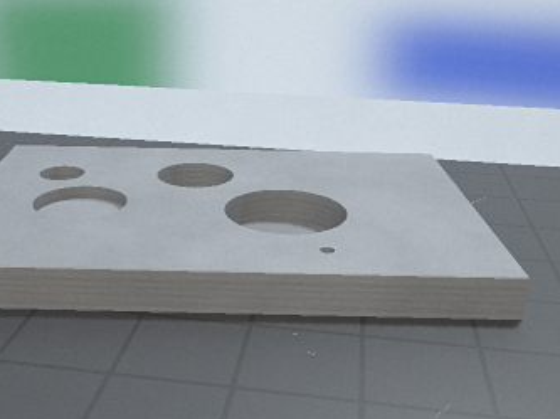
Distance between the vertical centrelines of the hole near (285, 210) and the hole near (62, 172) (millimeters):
108
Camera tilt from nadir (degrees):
69
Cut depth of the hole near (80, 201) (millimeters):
6
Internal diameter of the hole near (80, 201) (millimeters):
38
